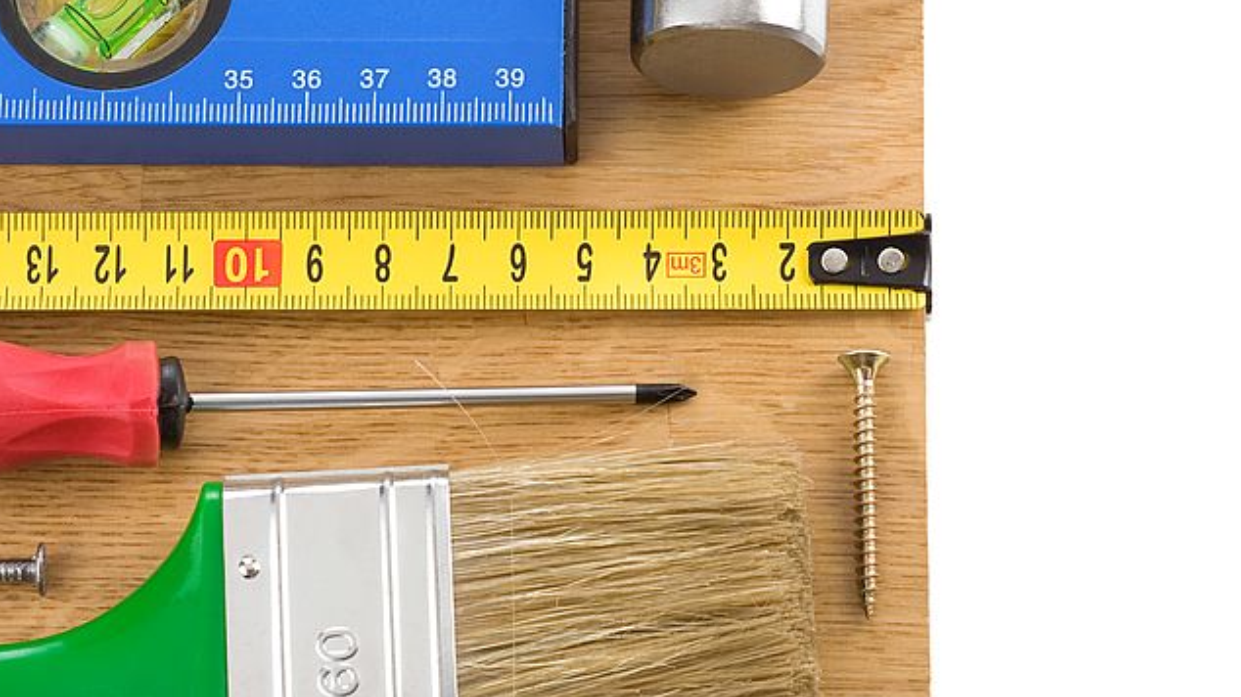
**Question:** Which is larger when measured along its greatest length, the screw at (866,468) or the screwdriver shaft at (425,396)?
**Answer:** The screwdriver shaft.

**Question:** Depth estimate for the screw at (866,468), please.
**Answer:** 402mm.

